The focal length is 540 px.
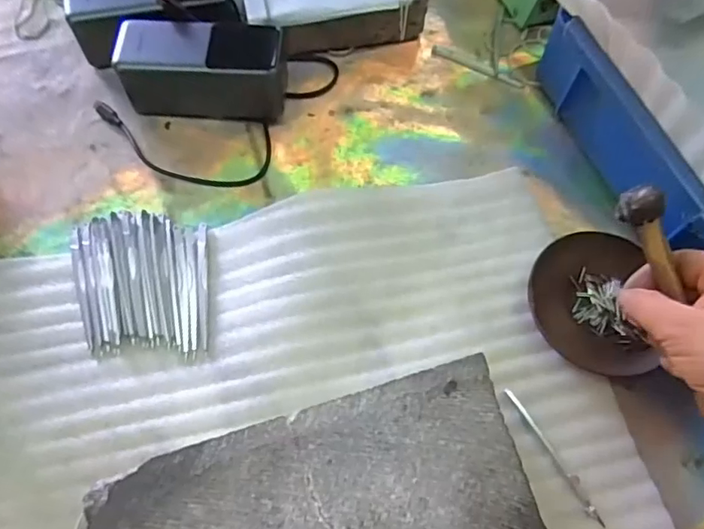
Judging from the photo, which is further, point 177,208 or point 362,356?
point 177,208

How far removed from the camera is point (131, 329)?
15.22 inches

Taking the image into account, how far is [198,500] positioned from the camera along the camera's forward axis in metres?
0.289

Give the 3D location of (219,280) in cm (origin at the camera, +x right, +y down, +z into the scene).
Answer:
(-10.0, 1.3, 40.8)

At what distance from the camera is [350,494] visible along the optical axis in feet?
0.965

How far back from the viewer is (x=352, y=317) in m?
0.399

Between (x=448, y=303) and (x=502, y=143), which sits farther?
(x=502, y=143)

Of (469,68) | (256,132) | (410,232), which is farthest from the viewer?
(469,68)

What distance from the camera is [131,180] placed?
0.451 m

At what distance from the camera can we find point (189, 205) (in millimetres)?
440

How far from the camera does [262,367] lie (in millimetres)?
377

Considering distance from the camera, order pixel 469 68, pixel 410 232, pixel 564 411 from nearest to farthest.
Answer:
pixel 564 411 → pixel 410 232 → pixel 469 68

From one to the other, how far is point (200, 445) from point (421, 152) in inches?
12.09

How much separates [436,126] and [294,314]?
0.728ft

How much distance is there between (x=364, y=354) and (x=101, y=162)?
27.3 cm

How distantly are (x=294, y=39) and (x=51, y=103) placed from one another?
21.8 cm

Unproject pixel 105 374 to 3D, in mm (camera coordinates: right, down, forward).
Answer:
(-175, 79, 375)

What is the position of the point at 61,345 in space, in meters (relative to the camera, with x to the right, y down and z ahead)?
(-0.208, 0.059, 0.382)

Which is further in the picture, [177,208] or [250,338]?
[177,208]

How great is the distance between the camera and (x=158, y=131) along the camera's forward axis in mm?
475

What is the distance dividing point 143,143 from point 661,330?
41.5 centimetres

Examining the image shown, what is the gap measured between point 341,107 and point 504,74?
0.513 ft

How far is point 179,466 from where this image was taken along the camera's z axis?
296mm
